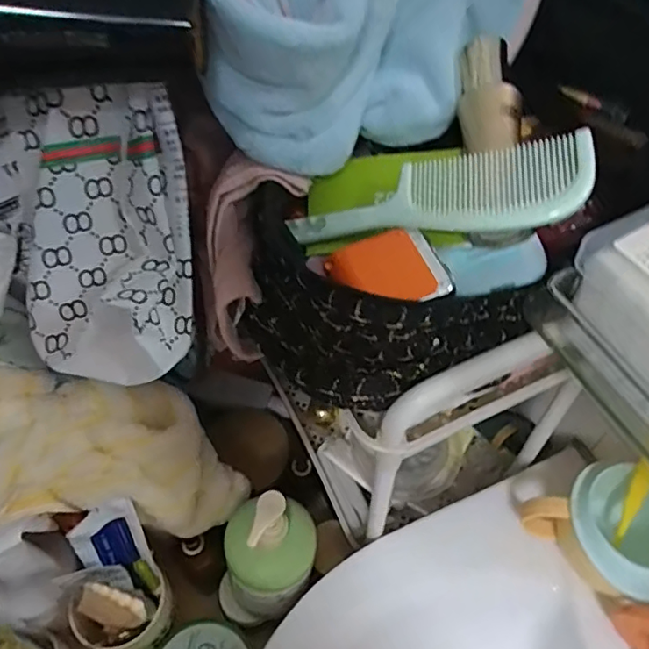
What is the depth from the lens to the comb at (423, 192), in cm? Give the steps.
Edge pixels: (287, 226), (595, 169)
Physical size across the line of sight ~ 18.2 cm
Size in the image = sqrt((595 - 287)**2 + (226 - 169)**2) = 313 px
Focal length ~ 560 px
Depth = focal length * physical size / size in the image = 560 * 18.2 / 313 = 32.6 cm
